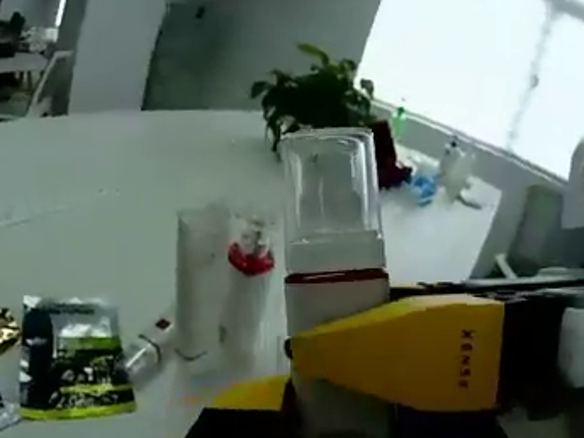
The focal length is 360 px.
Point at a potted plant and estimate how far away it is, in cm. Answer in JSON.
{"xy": [323, 95], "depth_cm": 97.2}
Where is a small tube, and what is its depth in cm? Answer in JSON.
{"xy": [148, 350], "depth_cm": 29.2}
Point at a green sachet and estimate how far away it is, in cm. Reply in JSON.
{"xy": [70, 353], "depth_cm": 26.4}
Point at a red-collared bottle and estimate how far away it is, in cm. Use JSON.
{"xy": [243, 291], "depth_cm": 31.3}
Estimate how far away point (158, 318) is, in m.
0.365
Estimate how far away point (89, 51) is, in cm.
203.7
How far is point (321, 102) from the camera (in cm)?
97.4
